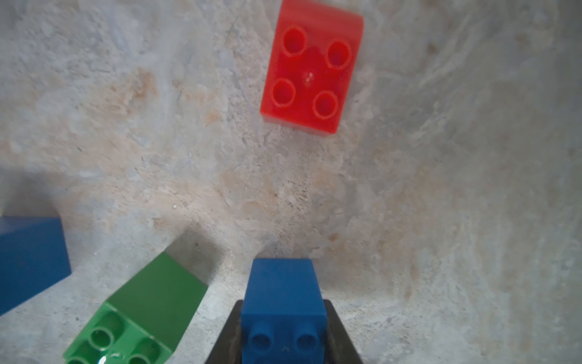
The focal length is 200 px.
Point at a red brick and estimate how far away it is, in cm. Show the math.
Location: (311, 69)
Opposite edges: (270, 55), (351, 76)
Apparent span = sqrt((351 - 270)**2 + (76 - 55)**2) = 84 px
Physical span ~ 3.2 cm
Depth = focal length * physical span / apparent span = 200 * 3.2 / 84 = 7.6 cm
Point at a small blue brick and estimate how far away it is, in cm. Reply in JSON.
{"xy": [284, 293], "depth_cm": 8.3}
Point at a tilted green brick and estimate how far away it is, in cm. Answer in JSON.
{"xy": [147, 311], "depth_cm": 8.7}
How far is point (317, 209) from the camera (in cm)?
10.8
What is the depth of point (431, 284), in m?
0.117
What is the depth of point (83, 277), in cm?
11.4
